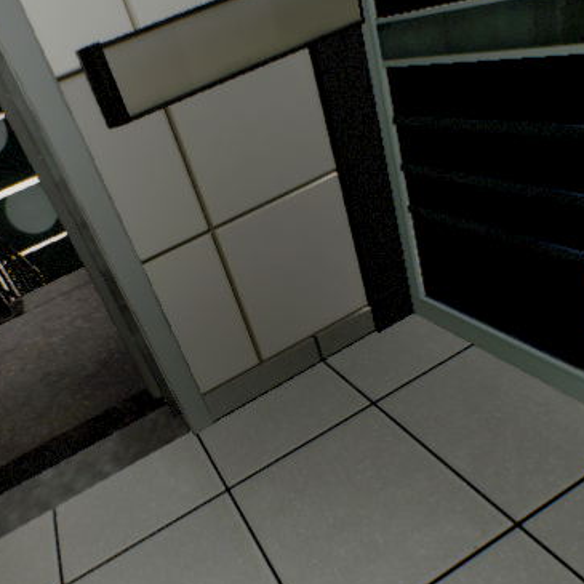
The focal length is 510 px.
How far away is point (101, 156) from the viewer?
4.08 feet

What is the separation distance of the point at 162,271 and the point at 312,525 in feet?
2.55

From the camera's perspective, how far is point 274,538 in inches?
49.9

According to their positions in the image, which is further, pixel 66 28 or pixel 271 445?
pixel 271 445

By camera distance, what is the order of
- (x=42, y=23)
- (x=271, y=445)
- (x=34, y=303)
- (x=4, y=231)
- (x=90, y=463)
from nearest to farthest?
(x=42, y=23)
(x=271, y=445)
(x=90, y=463)
(x=34, y=303)
(x=4, y=231)

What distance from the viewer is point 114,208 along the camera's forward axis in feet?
4.20

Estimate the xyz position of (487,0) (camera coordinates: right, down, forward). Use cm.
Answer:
(39, -59, 113)

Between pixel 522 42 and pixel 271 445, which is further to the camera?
pixel 271 445

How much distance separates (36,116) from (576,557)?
148 cm

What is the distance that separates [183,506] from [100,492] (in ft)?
1.03

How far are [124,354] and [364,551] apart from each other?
138 cm

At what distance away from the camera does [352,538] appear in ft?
4.02

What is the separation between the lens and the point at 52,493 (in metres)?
1.56

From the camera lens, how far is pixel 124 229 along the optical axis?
1309mm

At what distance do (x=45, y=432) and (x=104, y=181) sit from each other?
1.11m

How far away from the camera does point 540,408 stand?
4.70 ft

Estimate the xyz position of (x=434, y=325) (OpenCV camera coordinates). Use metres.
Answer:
(0.47, 0.11, 1.83)

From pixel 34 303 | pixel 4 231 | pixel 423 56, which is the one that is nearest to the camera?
pixel 423 56

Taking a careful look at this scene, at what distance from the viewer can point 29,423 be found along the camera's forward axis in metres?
1.92

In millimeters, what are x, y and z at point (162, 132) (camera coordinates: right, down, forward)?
(-345, -417, 1302)

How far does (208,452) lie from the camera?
1565 millimetres

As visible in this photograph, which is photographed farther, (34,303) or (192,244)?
(34,303)

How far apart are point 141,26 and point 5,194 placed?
6540 millimetres
